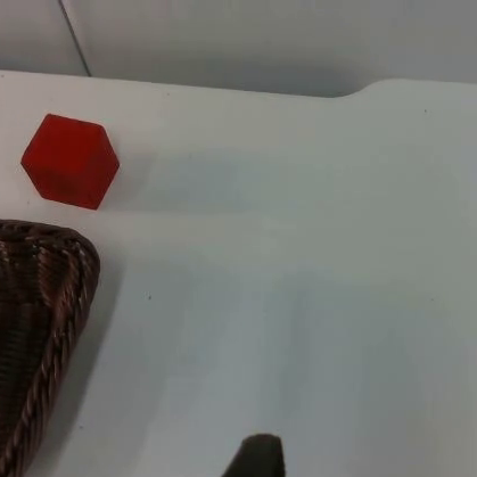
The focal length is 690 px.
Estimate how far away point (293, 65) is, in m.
0.636
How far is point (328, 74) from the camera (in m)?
0.639
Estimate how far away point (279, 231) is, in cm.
55.1
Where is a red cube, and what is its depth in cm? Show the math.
Position in the image: (68, 161)
Endpoints: (25, 150), (116, 172)
Apparent span = √((116 − 25)² + (172 − 150)²) = 94 px
True span ≈ 7.1 cm
Distance from the camera = focal length × true span / apparent span = 690 × 7.1 / 94 = 52.1 cm
